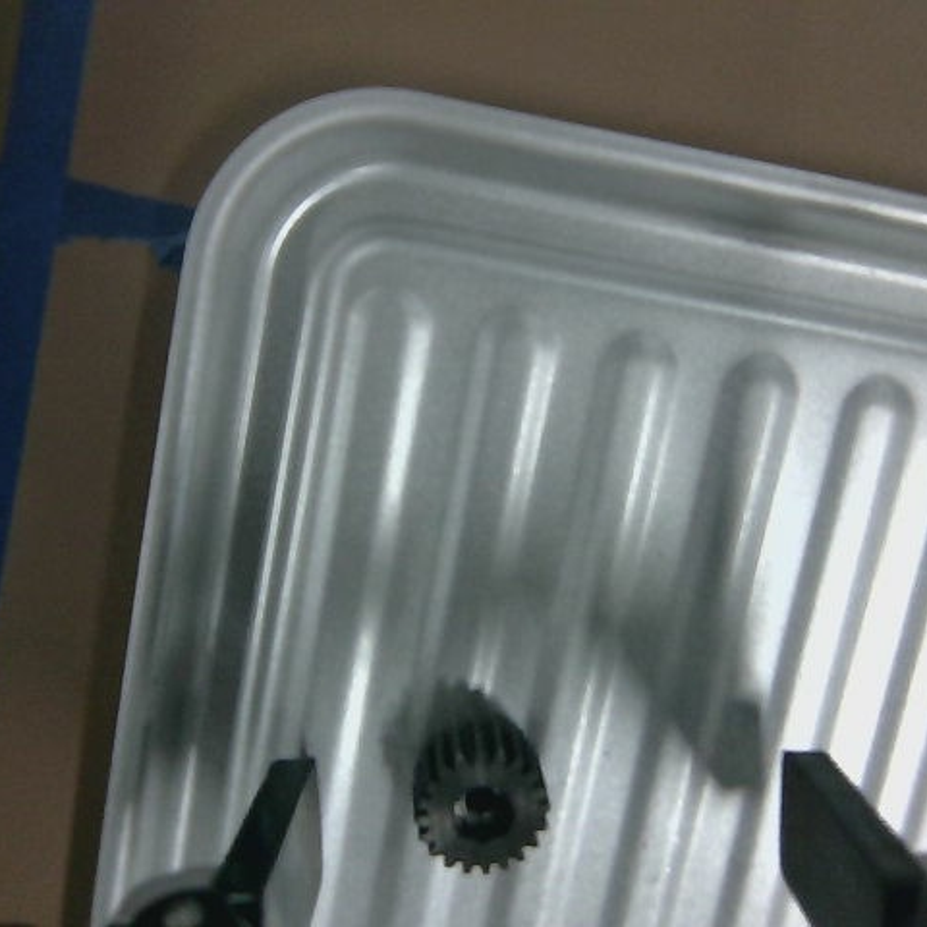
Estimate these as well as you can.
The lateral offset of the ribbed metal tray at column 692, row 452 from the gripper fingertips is 23 mm to the right.
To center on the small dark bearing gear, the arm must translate left.
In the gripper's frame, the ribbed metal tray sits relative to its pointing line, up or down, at 61 mm up.
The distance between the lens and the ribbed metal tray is 146 mm.
